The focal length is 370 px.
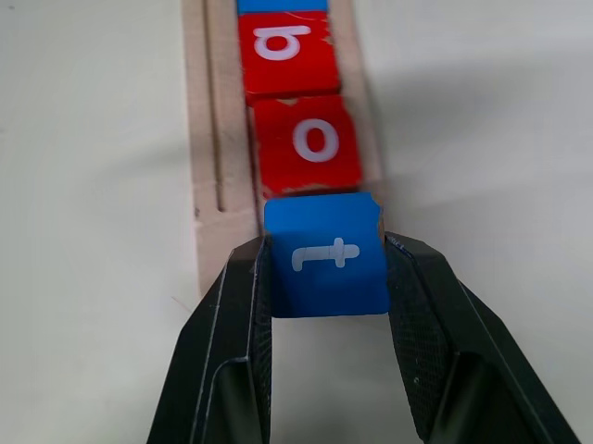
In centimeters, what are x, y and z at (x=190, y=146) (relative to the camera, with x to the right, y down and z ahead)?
(-3.5, -2.6, 12.5)

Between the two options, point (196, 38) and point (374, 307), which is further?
point (196, 38)

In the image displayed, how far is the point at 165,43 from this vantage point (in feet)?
0.440

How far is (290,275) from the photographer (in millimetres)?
93

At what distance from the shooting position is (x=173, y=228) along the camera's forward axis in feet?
0.392

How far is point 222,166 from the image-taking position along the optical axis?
121mm

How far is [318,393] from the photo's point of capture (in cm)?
9.4

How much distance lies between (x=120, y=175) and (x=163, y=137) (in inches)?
0.76

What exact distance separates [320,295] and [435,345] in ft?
0.110

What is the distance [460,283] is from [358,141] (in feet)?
0.218

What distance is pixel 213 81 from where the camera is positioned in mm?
128

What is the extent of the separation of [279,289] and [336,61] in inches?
3.33

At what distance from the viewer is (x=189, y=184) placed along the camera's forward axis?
0.123m

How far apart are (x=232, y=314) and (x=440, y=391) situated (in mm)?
39

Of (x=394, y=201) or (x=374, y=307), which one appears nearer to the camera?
(x=374, y=307)

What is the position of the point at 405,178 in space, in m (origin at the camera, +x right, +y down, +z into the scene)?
(0.039, -0.015, 0.127)

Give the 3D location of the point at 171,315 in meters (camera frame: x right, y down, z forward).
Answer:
(-0.037, 0.029, 0.113)

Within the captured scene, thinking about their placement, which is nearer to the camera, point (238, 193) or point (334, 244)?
point (334, 244)

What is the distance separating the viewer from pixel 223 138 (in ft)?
0.404

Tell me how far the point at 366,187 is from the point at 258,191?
36mm

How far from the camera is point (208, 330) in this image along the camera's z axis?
0.210 ft
